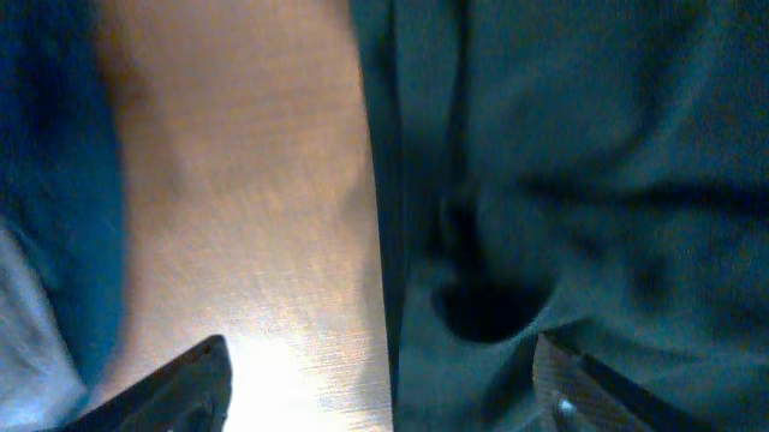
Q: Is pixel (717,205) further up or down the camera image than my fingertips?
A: Up
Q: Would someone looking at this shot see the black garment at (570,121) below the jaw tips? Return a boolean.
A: False
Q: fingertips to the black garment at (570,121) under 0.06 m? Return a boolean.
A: False
